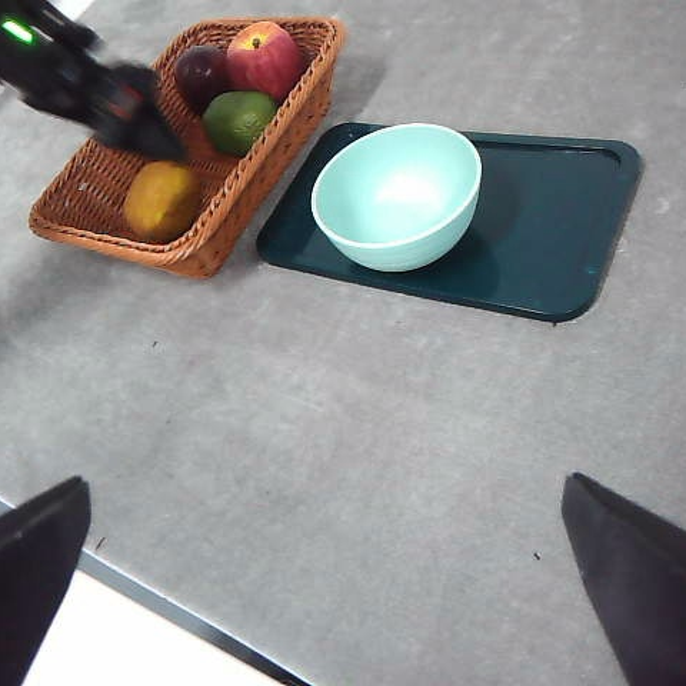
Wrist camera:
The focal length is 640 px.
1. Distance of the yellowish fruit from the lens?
55.6cm.
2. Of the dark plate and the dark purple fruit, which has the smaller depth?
The dark plate.
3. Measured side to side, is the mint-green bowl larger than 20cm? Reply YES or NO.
NO.
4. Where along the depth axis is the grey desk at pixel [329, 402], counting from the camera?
43.5cm.
